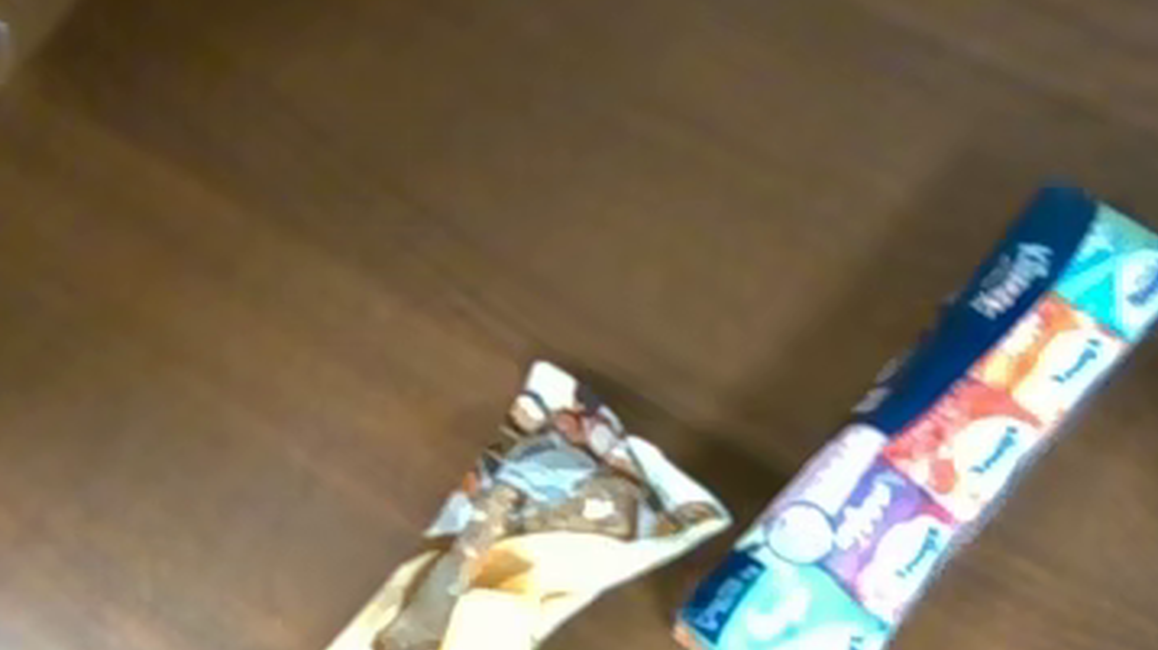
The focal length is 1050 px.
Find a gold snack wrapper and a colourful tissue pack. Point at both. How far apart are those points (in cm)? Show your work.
Gold snack wrapper: at (570, 512), depth ≈ 44.3 cm
Colourful tissue pack: at (800, 603), depth ≈ 41.4 cm
Difference across the image ≈ 9.5 cm
Depth difference = 44.3 - 41.4 = 2.9 cm
Straight-line distance = √(difference across the image² + depth difference²) = √(9.5² + 2.9²) = 9.9 cm
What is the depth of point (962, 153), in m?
0.536
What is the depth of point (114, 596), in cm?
50.6
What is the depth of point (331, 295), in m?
0.545
